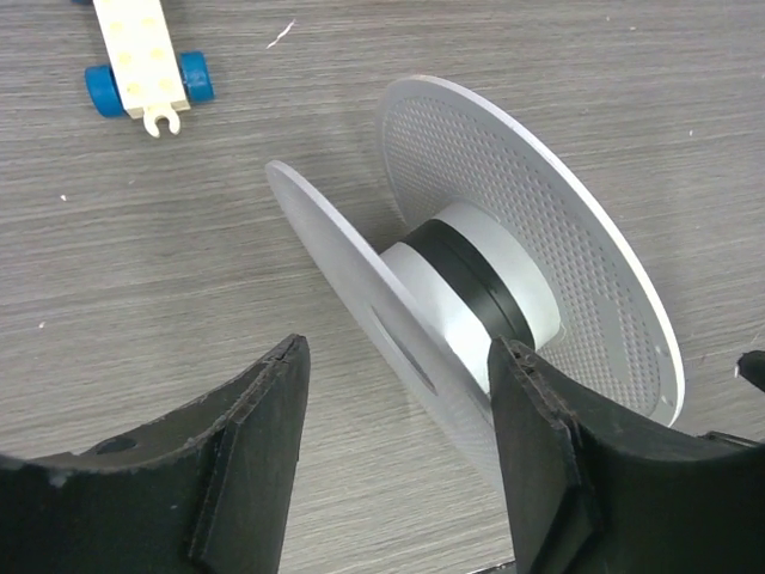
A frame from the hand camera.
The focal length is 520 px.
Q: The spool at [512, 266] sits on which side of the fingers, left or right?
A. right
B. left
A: A
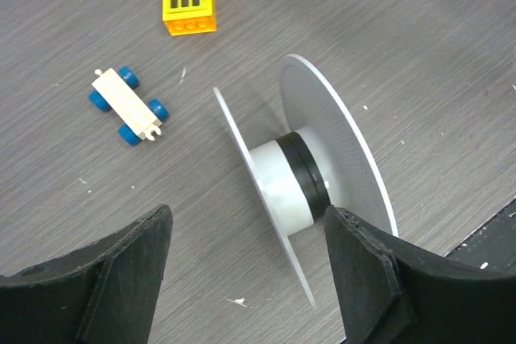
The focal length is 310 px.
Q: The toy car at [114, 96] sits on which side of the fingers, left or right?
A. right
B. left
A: B
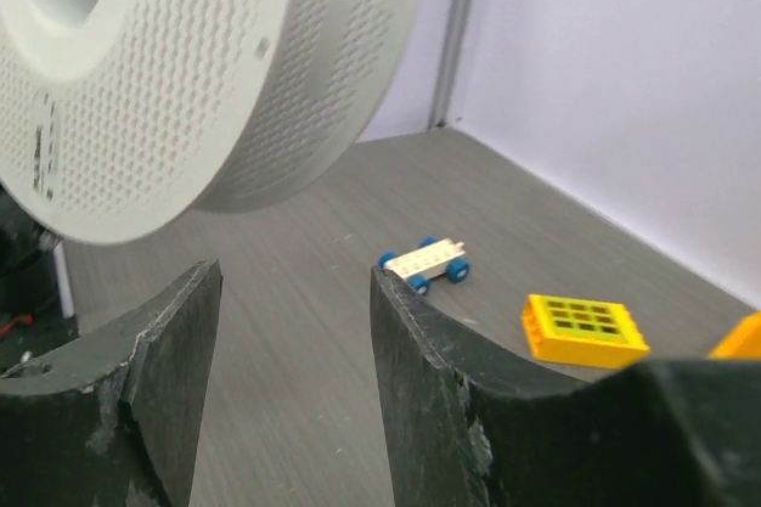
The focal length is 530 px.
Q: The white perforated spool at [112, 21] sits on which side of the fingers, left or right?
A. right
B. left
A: B
